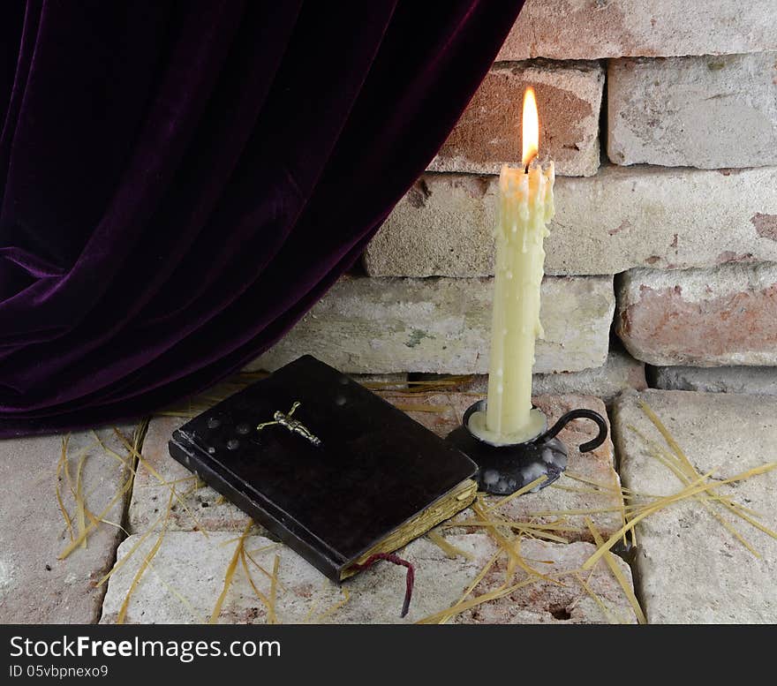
### The weathered brick seen at (357,593) — how long is it? Tell me briefly.
The span of the weathered brick seen at (357,593) along its longest direction is 25.1 cm.

### Jaw opening for the candle flame? Tell me briefly.
A grasp on the candle flame requires a jaw opening of about 0.8 cm.

### Let's figure out how wide the burning candle seen at (516,292) is. Tell me briefly.
The burning candle seen at (516,292) is roughly 2.1 cm across.

### how far away is the black book from the camera in this shot
Tell me briefly.
Relative to the camera, the black book sits at a depth of 81.4 cm.

### Longest visible extent of the candlestick holder seen at (522,456)? Tell me briefly.
Judging from the image, the candlestick holder seen at (522,456) is about 8.3 cm long.

### Please work out how wide the black book is. Tell me briefly.
Edge to edge, the black book spans 9.4 cm.

### Figure out the length of the burning candle seen at (516,292). Tell me briefly.
Measured along its longest side, the burning candle seen at (516,292) is about 17.6 cm.

